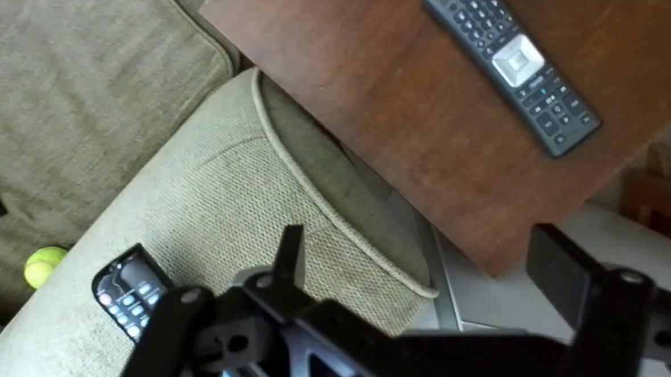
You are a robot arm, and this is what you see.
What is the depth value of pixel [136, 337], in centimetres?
Somewhere near 29.3 cm.

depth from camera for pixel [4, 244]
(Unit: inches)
Close to 24.4 in.

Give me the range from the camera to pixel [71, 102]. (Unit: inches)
That's 22.1 in.

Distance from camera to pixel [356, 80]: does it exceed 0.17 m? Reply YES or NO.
YES.

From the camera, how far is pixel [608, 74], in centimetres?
The depth is 37.3 cm.

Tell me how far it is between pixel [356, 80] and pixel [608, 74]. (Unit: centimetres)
Approximately 22.6 cm.

